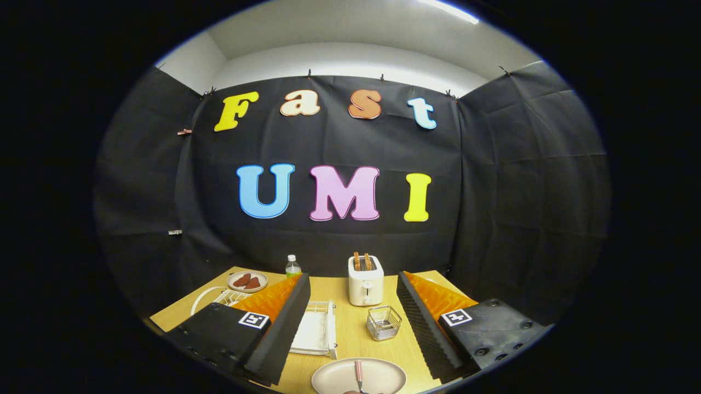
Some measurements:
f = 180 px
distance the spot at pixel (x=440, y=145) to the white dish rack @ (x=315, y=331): 121.2 cm.
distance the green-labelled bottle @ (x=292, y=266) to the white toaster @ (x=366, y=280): 27.6 cm.
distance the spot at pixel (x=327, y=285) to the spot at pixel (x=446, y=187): 89.2 cm.
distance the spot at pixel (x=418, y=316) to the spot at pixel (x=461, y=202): 111.8 cm.
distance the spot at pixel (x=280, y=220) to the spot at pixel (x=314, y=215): 17.8 cm.
